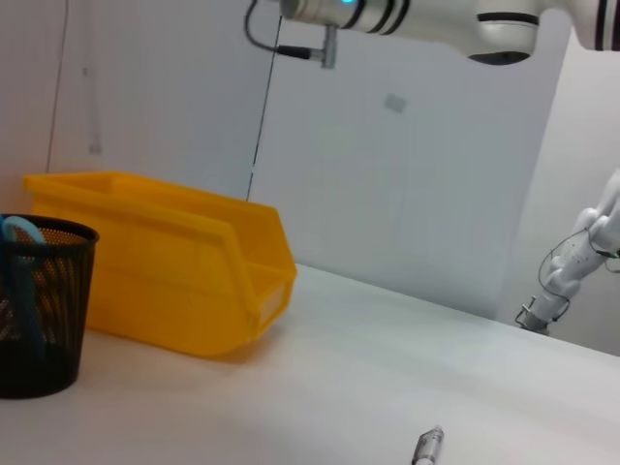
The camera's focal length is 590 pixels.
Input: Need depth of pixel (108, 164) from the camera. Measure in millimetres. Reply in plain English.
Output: The estimated depth of pixel (108, 164) from the camera is 629 millimetres.
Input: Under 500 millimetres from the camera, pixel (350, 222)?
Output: No.
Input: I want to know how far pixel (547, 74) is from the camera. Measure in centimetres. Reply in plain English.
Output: The distance from the camera to pixel (547, 74) is 77.3 centimetres.
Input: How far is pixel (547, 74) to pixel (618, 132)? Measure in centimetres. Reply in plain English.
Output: The distance of pixel (547, 74) from pixel (618, 132) is about 171.7 centimetres.
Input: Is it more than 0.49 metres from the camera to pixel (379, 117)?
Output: Yes.
